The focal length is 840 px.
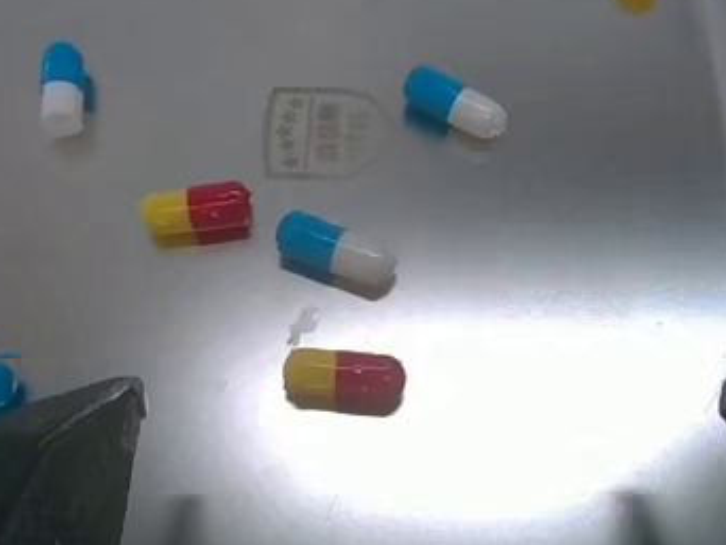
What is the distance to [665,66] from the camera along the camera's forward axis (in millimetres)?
157

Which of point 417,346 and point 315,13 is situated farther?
point 315,13

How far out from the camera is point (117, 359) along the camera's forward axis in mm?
135

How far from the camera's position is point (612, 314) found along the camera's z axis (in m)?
0.133

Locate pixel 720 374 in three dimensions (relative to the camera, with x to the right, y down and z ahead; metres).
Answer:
(0.055, 0.016, 0.127)

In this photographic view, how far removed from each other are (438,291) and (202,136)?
0.054 meters

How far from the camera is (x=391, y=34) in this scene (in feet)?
0.547

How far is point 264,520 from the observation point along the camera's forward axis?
121mm

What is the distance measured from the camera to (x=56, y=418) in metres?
0.081

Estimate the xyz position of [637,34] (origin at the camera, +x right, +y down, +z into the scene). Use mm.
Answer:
(52, -45, 161)

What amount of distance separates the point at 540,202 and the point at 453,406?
0.041 m

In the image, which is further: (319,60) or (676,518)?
(319,60)

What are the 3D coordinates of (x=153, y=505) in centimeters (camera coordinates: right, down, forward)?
(-3.1, 3.5, 12.3)

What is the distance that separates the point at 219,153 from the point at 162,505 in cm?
6.5

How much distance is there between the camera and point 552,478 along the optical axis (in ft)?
0.397

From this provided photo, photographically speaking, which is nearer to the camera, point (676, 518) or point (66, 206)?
point (676, 518)

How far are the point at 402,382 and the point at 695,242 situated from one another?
0.055 meters

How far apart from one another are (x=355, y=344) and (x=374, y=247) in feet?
0.053

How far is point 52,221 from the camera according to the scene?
0.148m

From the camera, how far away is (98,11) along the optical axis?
17.0 centimetres

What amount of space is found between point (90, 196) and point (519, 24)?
8.7 centimetres
